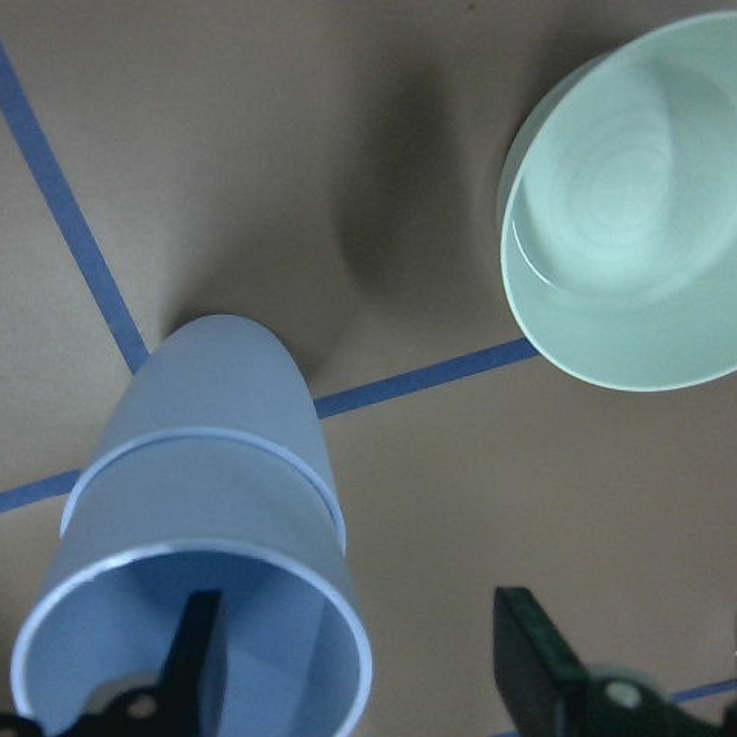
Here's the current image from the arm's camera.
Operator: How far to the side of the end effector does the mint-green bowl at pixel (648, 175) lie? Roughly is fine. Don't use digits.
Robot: right by eleven centimetres
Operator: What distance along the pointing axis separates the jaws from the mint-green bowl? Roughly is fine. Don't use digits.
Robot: eleven centimetres
